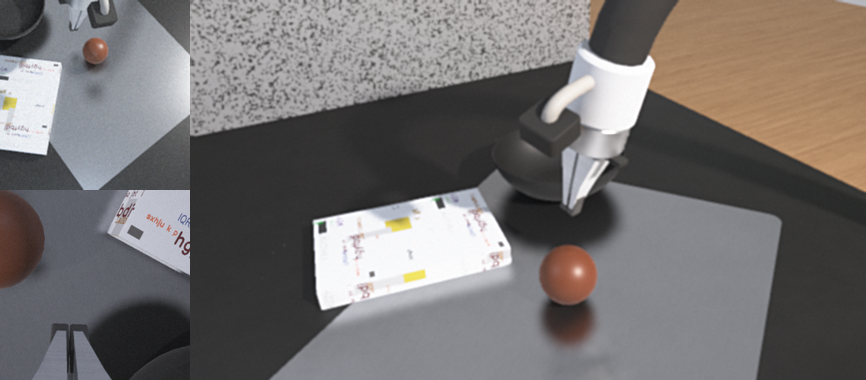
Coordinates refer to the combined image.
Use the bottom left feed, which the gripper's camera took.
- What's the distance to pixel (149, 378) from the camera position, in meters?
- 0.202 m
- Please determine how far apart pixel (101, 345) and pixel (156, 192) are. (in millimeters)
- 139 mm
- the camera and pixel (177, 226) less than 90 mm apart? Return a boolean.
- False
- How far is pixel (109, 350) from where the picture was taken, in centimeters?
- 24.5 cm
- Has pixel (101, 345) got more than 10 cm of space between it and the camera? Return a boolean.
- True
